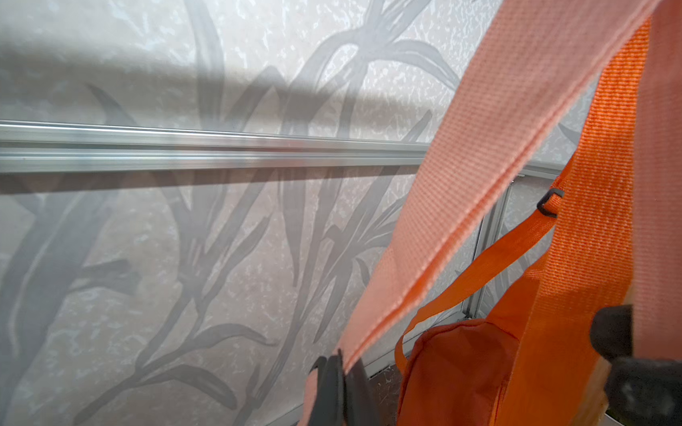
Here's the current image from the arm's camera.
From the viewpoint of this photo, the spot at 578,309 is 13.2 cm away.
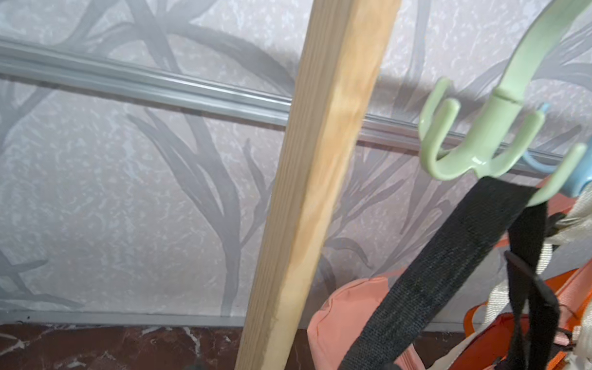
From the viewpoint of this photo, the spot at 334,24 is 11.9 cm away.
